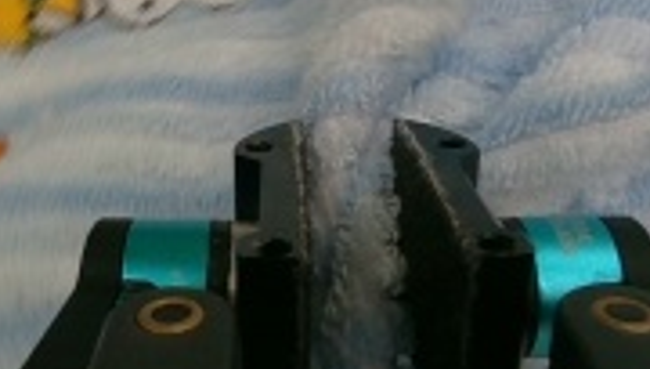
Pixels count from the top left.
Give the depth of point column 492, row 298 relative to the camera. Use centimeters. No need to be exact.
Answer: 8 cm.
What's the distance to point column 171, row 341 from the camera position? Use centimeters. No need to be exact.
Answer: 6 cm.
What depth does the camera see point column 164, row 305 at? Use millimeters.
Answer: 70 mm.
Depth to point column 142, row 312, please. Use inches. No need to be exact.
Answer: 3 in.
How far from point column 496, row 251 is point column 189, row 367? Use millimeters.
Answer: 33 mm.
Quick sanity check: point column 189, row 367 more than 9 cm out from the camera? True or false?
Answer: False.
